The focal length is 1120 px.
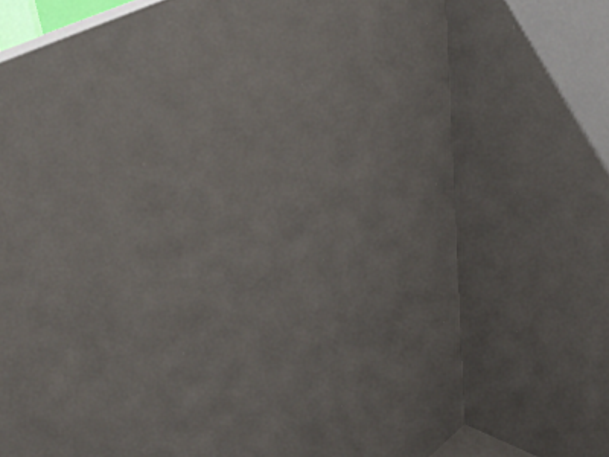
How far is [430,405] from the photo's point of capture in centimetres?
43.5

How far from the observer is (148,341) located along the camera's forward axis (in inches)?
12.29

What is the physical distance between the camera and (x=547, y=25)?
34.6 cm

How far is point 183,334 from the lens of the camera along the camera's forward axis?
0.322 meters

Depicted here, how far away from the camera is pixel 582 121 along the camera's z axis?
353mm

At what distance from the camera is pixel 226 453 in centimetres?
35.0

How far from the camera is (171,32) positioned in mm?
289

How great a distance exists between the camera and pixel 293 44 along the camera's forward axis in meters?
0.323
